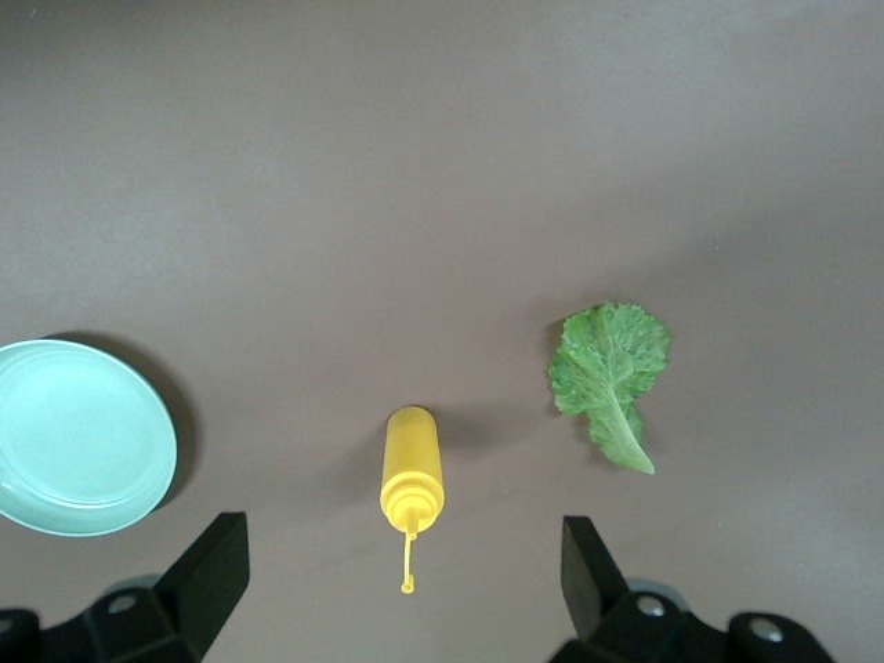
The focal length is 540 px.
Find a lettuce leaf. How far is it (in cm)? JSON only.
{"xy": [607, 375], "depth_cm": 50.0}
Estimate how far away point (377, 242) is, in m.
0.481
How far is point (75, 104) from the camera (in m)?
0.440
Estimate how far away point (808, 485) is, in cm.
57.0
